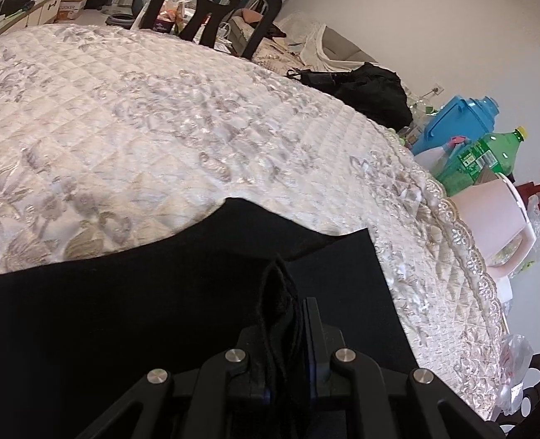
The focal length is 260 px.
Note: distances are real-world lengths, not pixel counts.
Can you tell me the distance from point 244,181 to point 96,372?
184mm

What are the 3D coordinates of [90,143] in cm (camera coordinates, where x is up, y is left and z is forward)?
(6.0, 13.7, 15.3)

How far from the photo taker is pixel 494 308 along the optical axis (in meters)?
0.289

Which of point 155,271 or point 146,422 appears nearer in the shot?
point 146,422

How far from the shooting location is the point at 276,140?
0.294 meters

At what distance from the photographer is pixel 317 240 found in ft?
0.696

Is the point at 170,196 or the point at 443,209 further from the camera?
the point at 443,209

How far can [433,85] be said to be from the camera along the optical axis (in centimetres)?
158.8

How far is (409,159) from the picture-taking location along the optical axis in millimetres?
438

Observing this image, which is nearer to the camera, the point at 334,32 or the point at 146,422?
the point at 146,422

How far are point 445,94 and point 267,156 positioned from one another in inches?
83.74

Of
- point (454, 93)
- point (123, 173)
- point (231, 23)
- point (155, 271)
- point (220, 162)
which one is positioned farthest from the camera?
point (231, 23)

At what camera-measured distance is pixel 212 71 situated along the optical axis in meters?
0.321

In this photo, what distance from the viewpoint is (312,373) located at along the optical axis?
0.229 ft

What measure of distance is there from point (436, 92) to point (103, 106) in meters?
2.265

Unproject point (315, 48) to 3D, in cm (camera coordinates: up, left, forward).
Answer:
(176.2, -42.6, 216.9)

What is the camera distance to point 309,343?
0.274 feet

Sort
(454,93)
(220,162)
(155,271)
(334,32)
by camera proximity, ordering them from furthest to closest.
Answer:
1. (334,32)
2. (454,93)
3. (220,162)
4. (155,271)

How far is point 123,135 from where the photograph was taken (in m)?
0.174

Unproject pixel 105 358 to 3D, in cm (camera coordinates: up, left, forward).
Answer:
(-6.3, 7.9, 8.9)

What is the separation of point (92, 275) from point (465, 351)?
0.465 meters

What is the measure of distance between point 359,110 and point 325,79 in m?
0.506

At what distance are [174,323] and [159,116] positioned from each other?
0.602 feet
